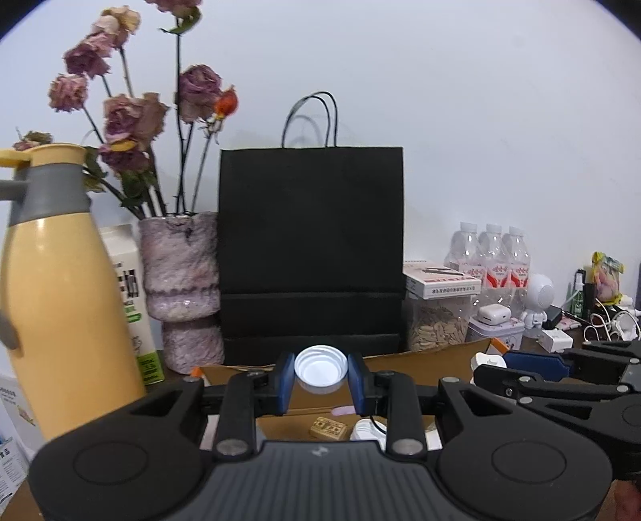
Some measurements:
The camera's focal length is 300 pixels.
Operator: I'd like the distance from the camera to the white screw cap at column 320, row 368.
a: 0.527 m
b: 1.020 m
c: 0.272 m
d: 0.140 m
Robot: d
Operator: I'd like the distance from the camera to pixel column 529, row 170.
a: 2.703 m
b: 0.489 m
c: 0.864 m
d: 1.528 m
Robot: b
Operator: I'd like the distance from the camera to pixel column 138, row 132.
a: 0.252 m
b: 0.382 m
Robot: a
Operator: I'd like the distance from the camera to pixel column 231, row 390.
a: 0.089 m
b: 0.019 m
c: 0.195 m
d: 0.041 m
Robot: a
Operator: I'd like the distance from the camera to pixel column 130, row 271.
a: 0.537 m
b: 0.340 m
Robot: b
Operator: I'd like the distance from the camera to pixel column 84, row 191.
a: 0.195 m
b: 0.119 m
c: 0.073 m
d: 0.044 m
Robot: a
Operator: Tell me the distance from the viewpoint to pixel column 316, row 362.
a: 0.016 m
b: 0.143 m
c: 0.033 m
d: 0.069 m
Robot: b
